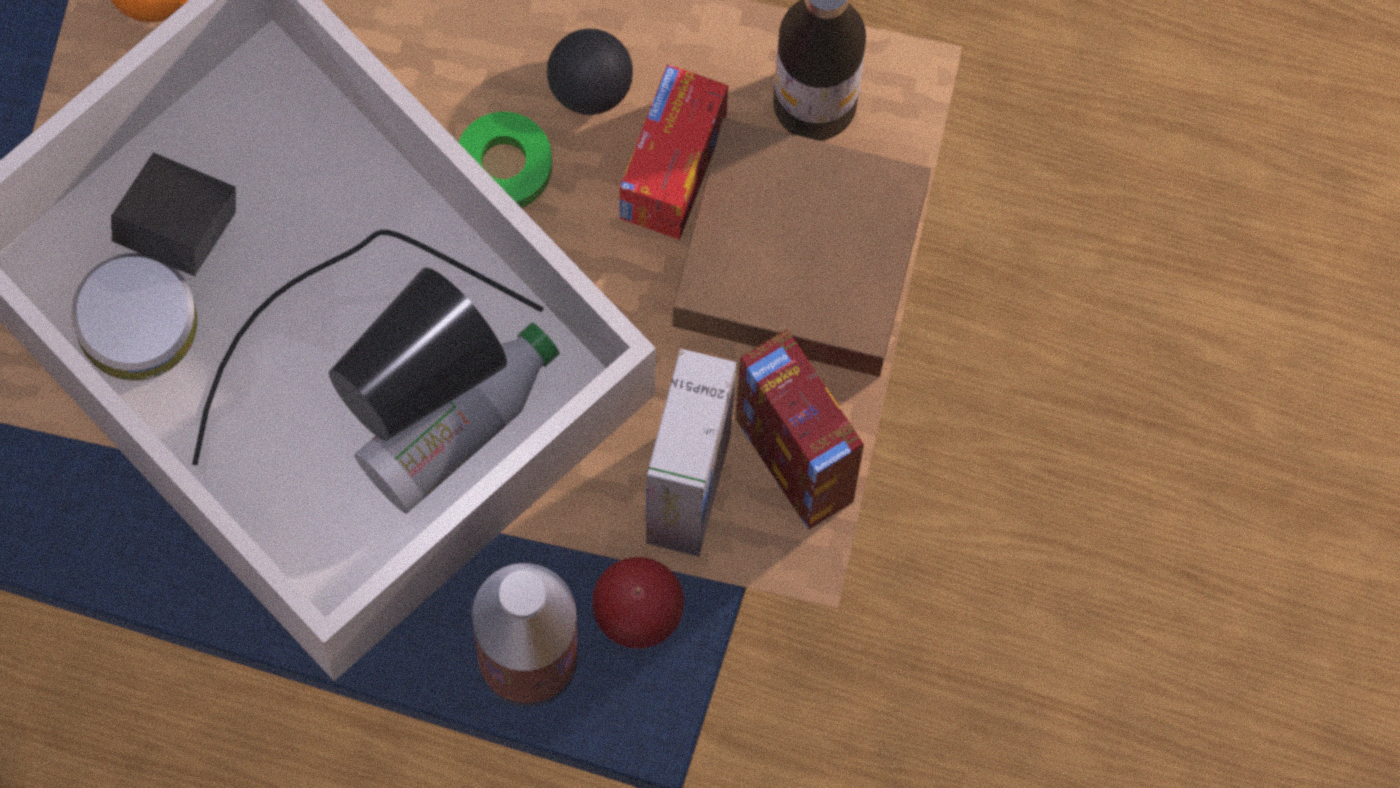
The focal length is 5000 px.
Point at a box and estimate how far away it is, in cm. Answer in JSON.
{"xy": [673, 151], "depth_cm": 345.8}
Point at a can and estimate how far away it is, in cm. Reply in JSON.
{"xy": [134, 317], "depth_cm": 345.9}
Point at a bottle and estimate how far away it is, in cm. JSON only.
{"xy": [456, 426], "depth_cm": 342.3}
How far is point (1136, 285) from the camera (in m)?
4.296
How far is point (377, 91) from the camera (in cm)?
343.9
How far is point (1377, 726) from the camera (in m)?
4.196
